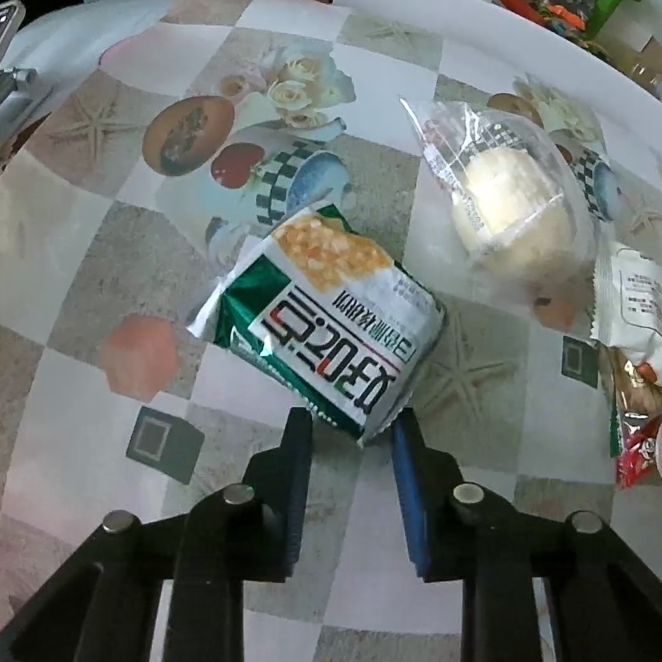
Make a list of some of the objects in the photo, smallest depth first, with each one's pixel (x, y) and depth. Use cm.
- green white snack packet: [317, 306], 11.4 cm
- plastic wrapped bun: [520, 213], 12.7 cm
- red snack wrapper: [636, 460], 13.5 cm

